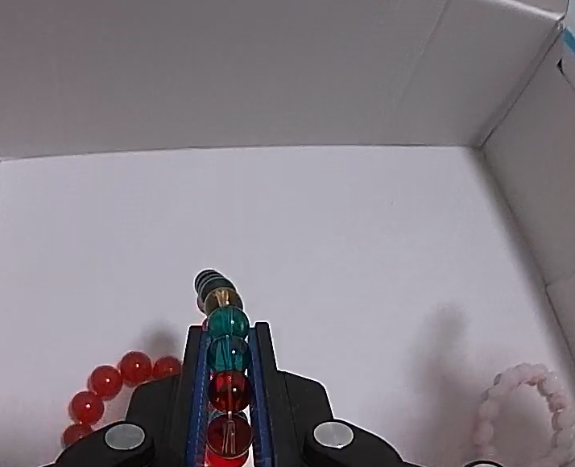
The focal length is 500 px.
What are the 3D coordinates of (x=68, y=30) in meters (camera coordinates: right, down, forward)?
(-0.090, -0.086, 0.181)

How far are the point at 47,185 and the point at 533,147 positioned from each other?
291mm

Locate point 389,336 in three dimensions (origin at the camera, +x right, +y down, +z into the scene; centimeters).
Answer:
(5.2, 5.2, 24.2)

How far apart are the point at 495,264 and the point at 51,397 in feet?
0.835

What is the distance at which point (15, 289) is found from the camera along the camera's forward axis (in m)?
0.202

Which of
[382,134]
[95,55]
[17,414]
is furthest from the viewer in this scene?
[382,134]

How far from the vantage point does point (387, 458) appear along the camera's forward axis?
0.241 feet

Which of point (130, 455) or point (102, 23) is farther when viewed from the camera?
point (102, 23)

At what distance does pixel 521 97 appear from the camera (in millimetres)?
294

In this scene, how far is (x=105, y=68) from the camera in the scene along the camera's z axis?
205 mm

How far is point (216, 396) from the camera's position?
0.353 ft

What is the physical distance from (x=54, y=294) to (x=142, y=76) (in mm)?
109

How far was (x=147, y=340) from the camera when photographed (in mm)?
209

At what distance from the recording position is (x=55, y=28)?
0.178 m

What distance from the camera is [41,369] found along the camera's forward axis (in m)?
0.188

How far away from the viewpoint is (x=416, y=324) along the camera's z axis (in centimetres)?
25.0

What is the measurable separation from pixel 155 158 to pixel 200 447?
20.4 centimetres

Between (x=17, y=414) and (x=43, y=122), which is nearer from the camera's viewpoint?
(x=17, y=414)

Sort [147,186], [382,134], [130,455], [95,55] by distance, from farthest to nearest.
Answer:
[382,134] > [147,186] > [95,55] > [130,455]

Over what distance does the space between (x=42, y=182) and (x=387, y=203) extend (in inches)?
7.62

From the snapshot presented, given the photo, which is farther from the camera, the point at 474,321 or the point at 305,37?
the point at 474,321

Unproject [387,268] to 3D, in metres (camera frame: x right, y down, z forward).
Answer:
(0.054, 0.019, 0.264)
